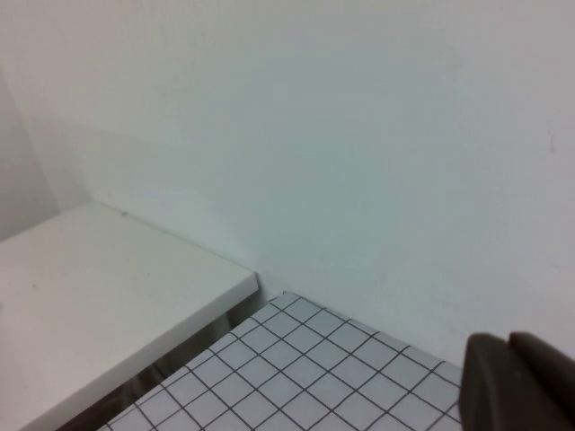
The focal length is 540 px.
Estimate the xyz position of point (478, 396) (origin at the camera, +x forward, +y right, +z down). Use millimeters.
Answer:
(102, 37, 33)

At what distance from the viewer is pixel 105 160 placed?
1053 mm

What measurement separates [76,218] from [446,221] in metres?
0.835

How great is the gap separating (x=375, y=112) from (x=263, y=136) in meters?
0.179

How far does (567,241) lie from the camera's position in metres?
0.461

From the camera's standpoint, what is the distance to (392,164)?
558 mm

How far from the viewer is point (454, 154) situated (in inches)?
19.77

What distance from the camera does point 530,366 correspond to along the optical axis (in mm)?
96

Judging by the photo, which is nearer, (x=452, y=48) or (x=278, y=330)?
(x=452, y=48)

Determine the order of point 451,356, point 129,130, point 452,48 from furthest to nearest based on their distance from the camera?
point 129,130 → point 451,356 → point 452,48

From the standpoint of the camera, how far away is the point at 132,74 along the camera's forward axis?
0.828 m

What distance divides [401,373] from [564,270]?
0.225 meters

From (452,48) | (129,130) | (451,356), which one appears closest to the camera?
(452,48)

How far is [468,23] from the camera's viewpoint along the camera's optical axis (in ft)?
1.432

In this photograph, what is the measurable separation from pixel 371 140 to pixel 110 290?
20.04 inches

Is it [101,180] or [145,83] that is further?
[101,180]

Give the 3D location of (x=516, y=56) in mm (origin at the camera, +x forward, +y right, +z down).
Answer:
(422, 182, -129)

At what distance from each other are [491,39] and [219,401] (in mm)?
467

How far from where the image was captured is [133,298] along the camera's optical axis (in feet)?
2.716

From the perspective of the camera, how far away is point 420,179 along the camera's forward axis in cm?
54.2

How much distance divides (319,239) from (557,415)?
62.3 cm

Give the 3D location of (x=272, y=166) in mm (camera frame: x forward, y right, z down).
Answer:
(697, -10, -72)

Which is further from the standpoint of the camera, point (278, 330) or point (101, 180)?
point (101, 180)
